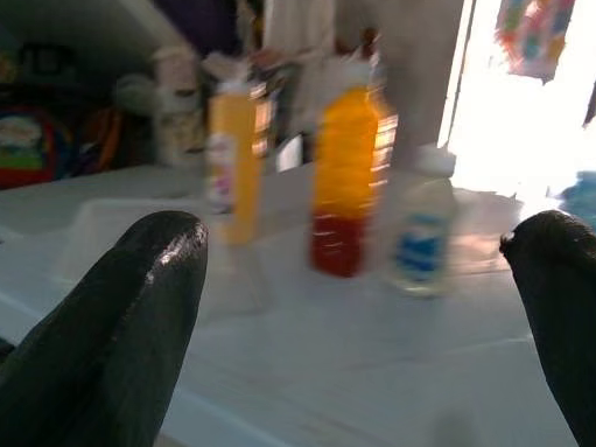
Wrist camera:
Tell me the distance from the viewpoint to the small white bottle located at column 420, row 241. (Unit: cm) Tell me briefly.
41.0 centimetres or so.
Estimate how far point column 555, row 302 lies from the small white bottle located at column 420, row 241 in the physical scene. (Unit: cm) Tell me briefly.
33.4 centimetres or so.
What distance separates point column 167, row 325 from the camera, in cm? Tell me briefly.
Estimated at 7.9 centimetres.
Tell me: point column 555, row 302 or point column 329, row 237, which is nearer the camera? Tell me briefly.
Point column 555, row 302, it seems.
Assess if point column 200, row 413 is at a larger distance from the camera than point column 182, row 294. (Y/N)
Y
How far is point column 186, row 264 away from point column 323, row 169, in cm? Tell me briefly.
roughly 34.5 centimetres
Give me the range from the camera to point column 323, row 169. (Unit: cm) Tell me briefly.
Estimated at 42.6 centimetres.
Is the gap between the camera and point column 186, row 264 smaller than 20 centimetres? (Y/N)
Y
